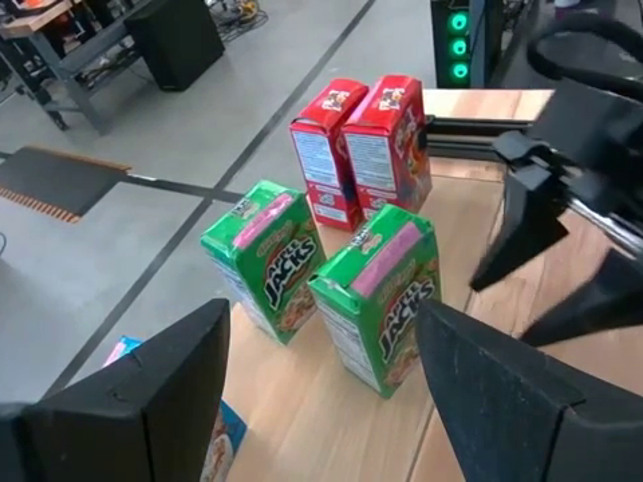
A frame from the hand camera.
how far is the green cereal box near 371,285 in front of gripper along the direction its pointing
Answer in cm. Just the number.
12.7

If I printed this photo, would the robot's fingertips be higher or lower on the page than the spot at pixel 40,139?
Lower.

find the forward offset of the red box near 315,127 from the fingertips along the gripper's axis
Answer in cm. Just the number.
27.0

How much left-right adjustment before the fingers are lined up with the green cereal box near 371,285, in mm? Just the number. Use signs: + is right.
36

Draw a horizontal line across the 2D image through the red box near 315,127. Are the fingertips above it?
No.

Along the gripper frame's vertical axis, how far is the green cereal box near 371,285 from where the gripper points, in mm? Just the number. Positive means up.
-51

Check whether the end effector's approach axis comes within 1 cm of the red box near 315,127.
No.

